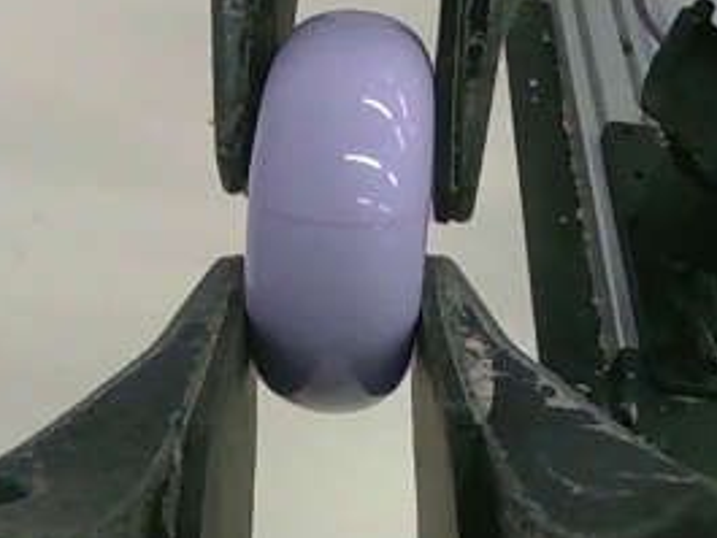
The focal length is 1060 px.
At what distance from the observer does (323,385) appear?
0.120m

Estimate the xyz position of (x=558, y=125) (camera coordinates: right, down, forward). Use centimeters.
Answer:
(12.5, -9.0, 65.8)

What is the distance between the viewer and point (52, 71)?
0.607 meters

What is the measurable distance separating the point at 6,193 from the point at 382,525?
25.4cm

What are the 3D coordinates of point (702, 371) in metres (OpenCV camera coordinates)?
(0.165, 0.048, 0.516)

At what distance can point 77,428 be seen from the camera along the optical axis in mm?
91

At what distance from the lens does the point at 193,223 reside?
54.4cm

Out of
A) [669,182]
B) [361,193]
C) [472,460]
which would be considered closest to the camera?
[472,460]

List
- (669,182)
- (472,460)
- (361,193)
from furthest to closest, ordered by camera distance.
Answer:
(669,182), (361,193), (472,460)

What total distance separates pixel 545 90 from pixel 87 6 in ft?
0.983

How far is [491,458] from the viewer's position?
0.083 metres

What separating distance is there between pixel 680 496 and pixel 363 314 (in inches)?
1.93

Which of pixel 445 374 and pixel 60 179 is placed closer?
pixel 445 374

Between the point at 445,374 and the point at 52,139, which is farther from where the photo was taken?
the point at 52,139

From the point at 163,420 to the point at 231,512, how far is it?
23mm

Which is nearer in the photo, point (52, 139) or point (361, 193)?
point (361, 193)

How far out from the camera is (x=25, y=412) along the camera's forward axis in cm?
45.3

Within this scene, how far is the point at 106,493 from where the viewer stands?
0.075m

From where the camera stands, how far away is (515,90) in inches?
26.62

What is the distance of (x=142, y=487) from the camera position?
7.6cm

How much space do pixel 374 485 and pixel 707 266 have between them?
0.215 metres

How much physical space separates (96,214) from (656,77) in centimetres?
28.5

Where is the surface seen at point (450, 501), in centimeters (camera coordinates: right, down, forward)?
(0.8, 2.1, 9.9)
